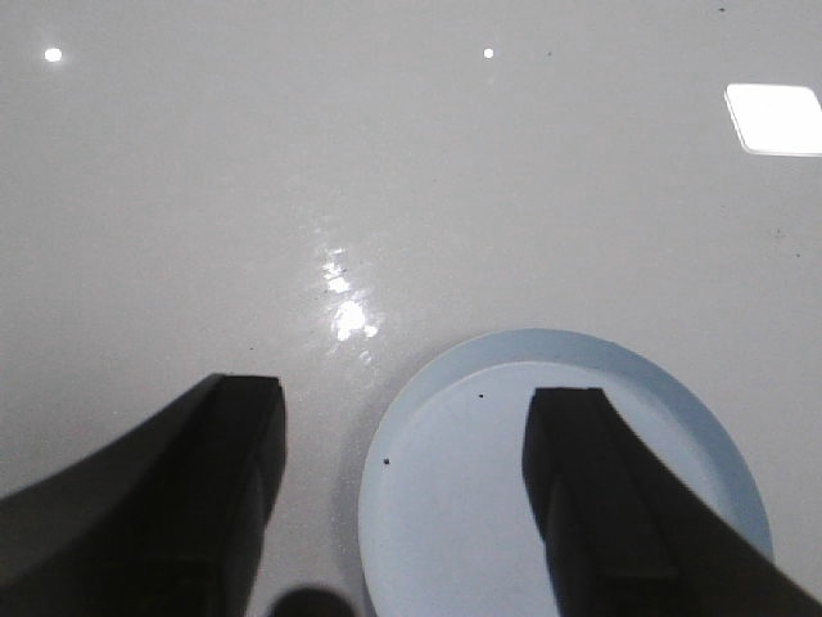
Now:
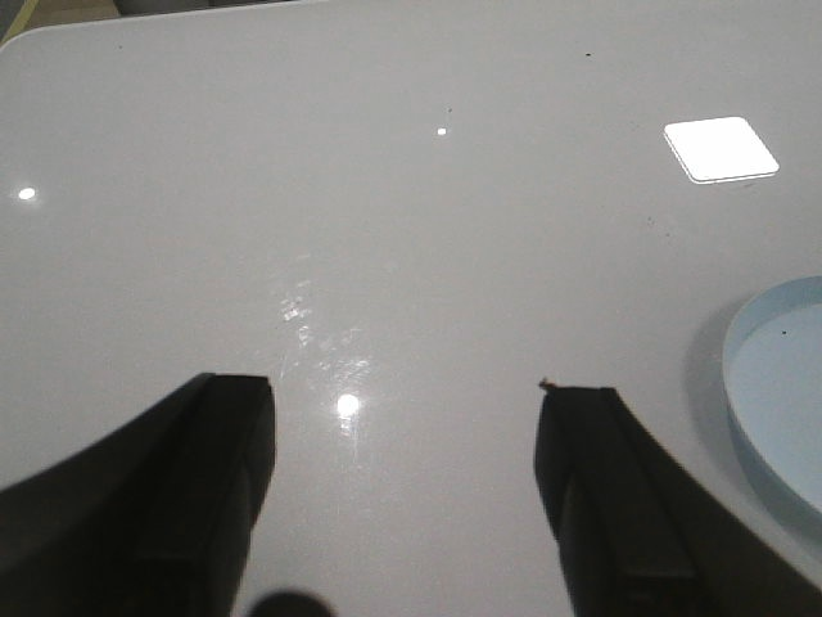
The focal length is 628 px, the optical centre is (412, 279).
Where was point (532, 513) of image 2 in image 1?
hidden
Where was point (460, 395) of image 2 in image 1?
hidden
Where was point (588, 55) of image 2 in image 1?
[722, 10]
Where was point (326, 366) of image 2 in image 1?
[372, 359]
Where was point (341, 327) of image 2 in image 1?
[394, 311]
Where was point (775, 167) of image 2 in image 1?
out of view
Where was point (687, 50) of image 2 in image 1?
out of view
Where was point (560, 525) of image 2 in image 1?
on the gripper
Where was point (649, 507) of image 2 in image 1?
on the gripper
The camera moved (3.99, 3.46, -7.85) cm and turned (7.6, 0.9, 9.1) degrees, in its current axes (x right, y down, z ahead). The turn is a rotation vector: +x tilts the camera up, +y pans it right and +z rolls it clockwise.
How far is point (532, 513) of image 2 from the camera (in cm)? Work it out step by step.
In image 1: hidden, so can't triangulate
Depth ≈ 34.6 cm
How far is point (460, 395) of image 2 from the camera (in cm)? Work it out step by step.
In image 1: hidden, so can't triangulate
Depth ≈ 39.4 cm
